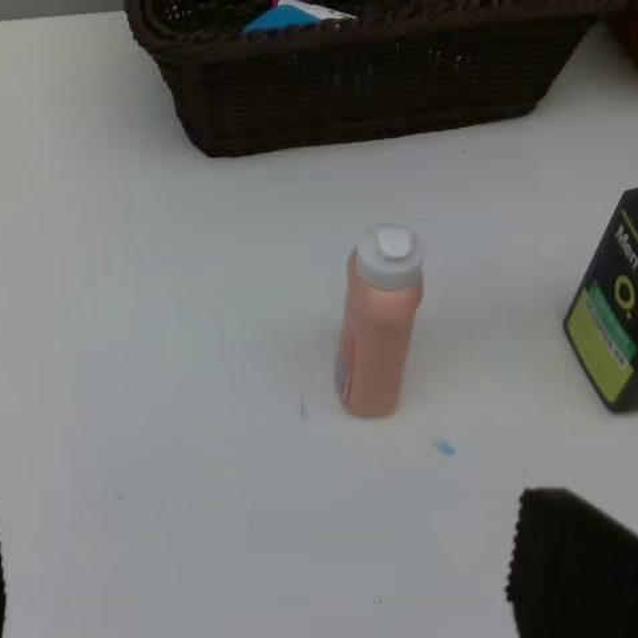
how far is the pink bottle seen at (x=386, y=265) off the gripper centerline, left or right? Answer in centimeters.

right: 6.3

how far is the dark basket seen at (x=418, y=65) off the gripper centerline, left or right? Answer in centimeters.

right: 11.3

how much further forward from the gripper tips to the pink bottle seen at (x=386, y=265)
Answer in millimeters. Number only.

220

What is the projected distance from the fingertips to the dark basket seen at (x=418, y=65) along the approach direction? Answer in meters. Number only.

0.415

